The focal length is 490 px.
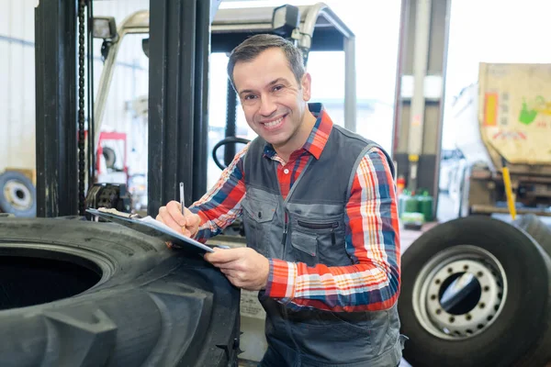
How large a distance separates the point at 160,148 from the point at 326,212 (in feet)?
2.74

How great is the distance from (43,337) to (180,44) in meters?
1.36

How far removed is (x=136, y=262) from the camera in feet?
4.15

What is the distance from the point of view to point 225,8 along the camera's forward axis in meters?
3.42

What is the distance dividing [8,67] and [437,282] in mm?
7625

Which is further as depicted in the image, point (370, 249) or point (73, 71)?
point (73, 71)

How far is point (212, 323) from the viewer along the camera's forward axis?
1.13 m

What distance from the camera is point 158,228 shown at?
41.6 inches

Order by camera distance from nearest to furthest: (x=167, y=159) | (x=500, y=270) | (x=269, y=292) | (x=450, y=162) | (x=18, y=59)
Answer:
(x=269, y=292) → (x=167, y=159) → (x=500, y=270) → (x=18, y=59) → (x=450, y=162)

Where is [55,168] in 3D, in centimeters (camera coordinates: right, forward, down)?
(-91, 202, -6)

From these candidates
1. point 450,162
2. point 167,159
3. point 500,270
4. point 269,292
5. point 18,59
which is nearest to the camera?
point 269,292

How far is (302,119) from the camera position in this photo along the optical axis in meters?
1.45

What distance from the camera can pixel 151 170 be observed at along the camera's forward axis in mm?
1945

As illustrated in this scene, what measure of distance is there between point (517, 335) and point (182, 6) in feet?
6.91

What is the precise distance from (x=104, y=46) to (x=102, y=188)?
1.89 m

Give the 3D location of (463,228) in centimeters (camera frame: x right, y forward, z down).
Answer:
(106, 276, 26)

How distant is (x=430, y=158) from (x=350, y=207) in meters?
7.87

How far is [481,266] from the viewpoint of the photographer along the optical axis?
2.69 meters

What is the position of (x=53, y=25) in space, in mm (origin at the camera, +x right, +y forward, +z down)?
(-892, 1960, -637)

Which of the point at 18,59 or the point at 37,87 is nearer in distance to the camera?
the point at 37,87

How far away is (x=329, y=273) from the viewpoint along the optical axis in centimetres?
120

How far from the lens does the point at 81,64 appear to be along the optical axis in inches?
80.9

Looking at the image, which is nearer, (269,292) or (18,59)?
(269,292)
